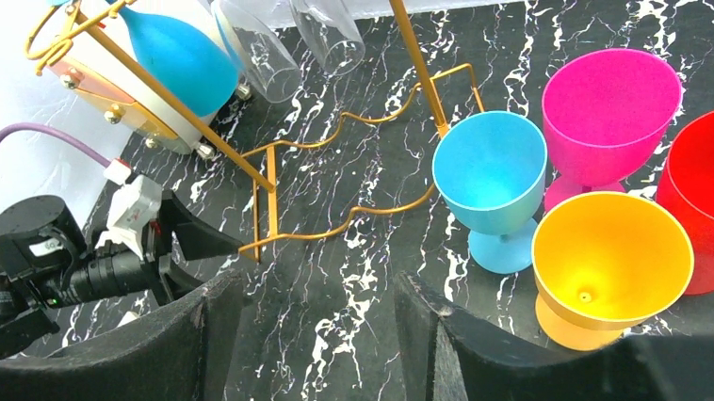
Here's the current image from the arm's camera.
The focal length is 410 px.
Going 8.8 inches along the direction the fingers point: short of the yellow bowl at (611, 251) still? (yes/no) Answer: no
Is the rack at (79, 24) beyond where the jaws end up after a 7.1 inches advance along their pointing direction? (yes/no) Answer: yes
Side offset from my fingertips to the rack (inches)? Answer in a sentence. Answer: For the fingers to line up with the rack, the hand should shift 7.3 inches to the left.
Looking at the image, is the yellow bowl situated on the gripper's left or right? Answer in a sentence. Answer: In the photo, the yellow bowl is found to the right of the gripper.
